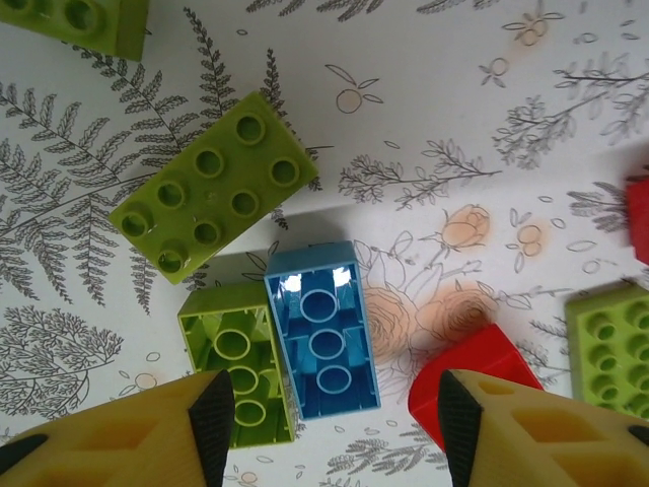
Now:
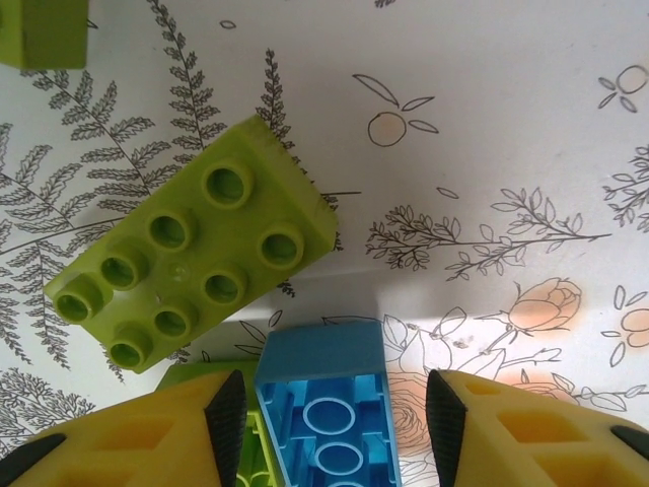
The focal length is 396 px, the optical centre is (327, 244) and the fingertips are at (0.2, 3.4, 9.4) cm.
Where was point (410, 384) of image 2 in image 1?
[376, 298]
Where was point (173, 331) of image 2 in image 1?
[207, 239]
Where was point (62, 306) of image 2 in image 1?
[125, 225]
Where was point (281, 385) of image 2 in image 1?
[283, 280]
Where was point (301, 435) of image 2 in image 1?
[297, 335]
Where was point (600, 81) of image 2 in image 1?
[480, 68]
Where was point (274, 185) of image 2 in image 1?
[279, 129]
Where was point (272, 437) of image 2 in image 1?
[277, 326]
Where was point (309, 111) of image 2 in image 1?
[297, 89]
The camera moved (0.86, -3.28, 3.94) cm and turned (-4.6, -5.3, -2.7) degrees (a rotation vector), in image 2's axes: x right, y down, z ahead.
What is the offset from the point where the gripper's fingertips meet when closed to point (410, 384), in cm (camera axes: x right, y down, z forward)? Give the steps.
Match in image 1: (376, 298)
Lens distortion: small
Corrected for the turn = (376, 298) rotated by (4.6, 5.3, 2.7) degrees = (411, 270)
Parallax in y = 270 - 384 = -114 px
Pixels from centre = 270 - 244 = 26 px
Depth = (focal length * move down - pixels from centre * move ahead) / parallax = (396 * (-3.28) - 26 * 3.94) / (-114) = (-1298.88 - 102.44) / (-114) = -1401.32 / (-114) = 12.3 cm
Right of the camera = (x - centre x) * depth / focal length = (410 - 327) * 12.3 / 396 = 2.6 cm
Down from the camera = (y - centre y) * depth / focal length = (384 - 244) * 12.3 / 396 = 4.3 cm
From the fingertips = (right, down, depth) - fingertips = (2.6, 4.3, 12.3) - (0.2, 3.4, 9.4) = (2.4, 0.9, 2.9) cm
Would the fingertips close on that exact spot? no
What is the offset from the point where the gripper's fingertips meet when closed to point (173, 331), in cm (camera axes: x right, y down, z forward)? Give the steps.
Match in image 1: (207, 239)
Lens distortion: small
Corrected for the turn = (207, 239) rotated by (4.6, 5.3, 2.7) degrees = (247, 203)
Parallax in y = 203 - 331 = -128 px
Pixels from centre = 203 - 244 = -41 px
Depth = (focal length * move down - pixels from centre * move ahead) / parallax = (396 * (-3.28) - (-41) * 3.94) / (-128) = (-1298.88 - (-161.54)) / (-128) = -1137.34 / (-128) = 8.9 cm
Right of the camera = (x - centre x) * depth / focal length = (173 - 327) * 8.9 / 396 = -3.5 cm
Down from the camera = (y - centre y) * depth / focal length = (331 - 244) * 8.9 / 396 = 2.0 cm
From the fingertips = (right, down, depth) - fingertips = (-3.5, 2.0, 8.9) - (0.2, 3.4, 9.4) = (-3.7, -1.4, -0.5) cm
Would the fingertips close on that exact spot? maybe
